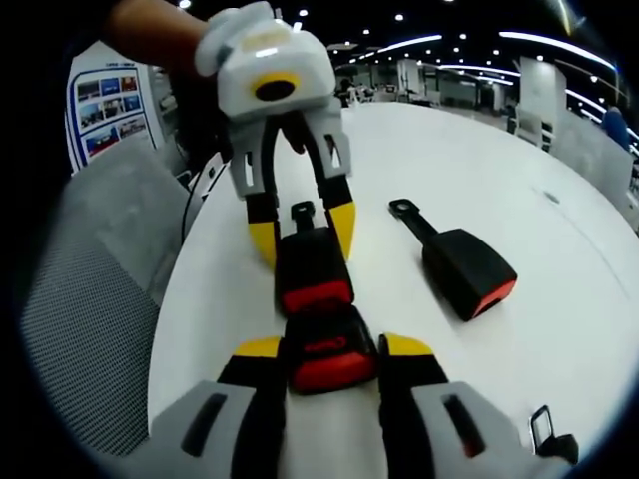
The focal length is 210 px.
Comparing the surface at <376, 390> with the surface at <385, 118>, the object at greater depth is the surface at <385, 118>.
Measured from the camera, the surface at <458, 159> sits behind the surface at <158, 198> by 102 mm.
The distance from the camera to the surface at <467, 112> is 3473 mm.
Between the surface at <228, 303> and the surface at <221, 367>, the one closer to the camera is the surface at <221, 367>.
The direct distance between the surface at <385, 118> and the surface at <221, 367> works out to 871 mm.
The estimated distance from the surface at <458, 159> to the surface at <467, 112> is 5401 mm.
